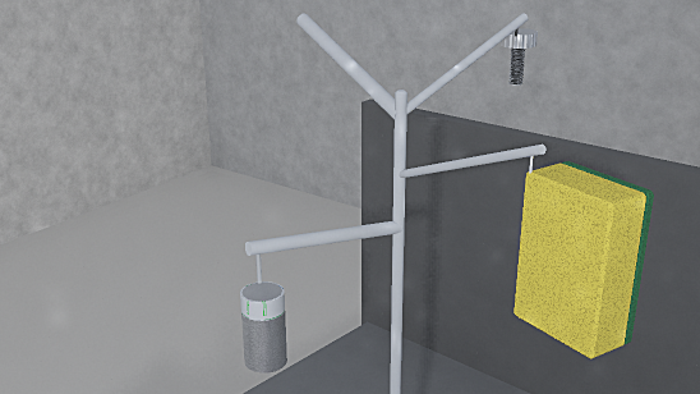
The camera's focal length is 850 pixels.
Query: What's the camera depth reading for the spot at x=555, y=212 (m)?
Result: Maybe 0.547 metres.
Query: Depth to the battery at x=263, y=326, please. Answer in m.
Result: I'd estimate 0.616 metres.
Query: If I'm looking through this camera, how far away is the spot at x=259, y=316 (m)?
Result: Around 0.613 metres.
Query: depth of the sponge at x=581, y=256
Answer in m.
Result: Roughly 0.536 metres.
